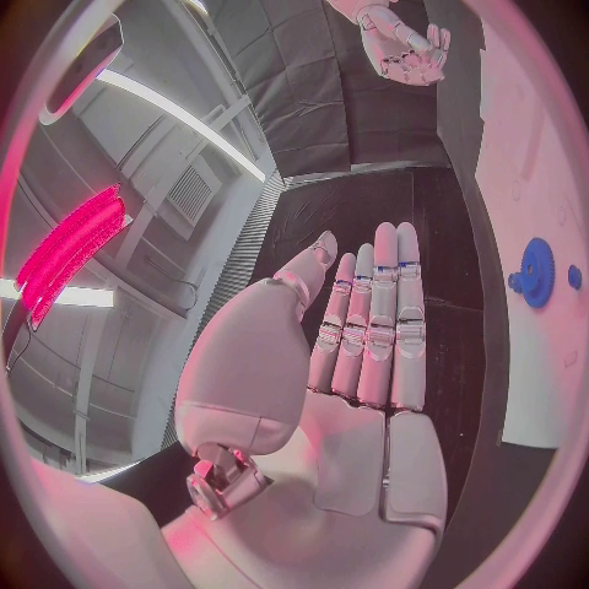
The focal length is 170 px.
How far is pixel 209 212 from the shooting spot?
1.742 m

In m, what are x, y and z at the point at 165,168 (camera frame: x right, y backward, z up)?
(-1.304, -1.146, 1.011)

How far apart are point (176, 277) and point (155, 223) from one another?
524mm

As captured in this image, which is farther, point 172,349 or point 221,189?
point 221,189

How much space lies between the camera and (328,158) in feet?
3.672

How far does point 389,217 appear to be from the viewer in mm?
847

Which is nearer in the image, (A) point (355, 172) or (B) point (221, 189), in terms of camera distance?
(A) point (355, 172)

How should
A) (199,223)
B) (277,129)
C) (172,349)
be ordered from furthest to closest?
(199,223) → (172,349) → (277,129)

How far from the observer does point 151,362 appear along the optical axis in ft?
4.647

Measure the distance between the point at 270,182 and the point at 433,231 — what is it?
1.578 metres

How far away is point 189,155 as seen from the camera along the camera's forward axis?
1290mm

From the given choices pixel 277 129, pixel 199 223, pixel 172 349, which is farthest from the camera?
pixel 199 223

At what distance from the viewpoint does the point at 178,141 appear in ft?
3.907

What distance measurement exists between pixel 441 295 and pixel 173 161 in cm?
229.0

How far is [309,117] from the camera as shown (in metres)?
0.911

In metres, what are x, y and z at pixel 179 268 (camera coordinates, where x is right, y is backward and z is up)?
(-1.298, -1.560, 0.251)

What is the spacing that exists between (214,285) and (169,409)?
976mm

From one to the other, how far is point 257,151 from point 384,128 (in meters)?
2.016

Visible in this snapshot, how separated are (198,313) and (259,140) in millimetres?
2254

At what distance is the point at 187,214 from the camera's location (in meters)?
1.491

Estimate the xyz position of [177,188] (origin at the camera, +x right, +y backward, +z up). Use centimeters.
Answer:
(-123.9, -131.7, 89.6)

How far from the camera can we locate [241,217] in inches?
62.84

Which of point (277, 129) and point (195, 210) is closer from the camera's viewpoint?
point (277, 129)
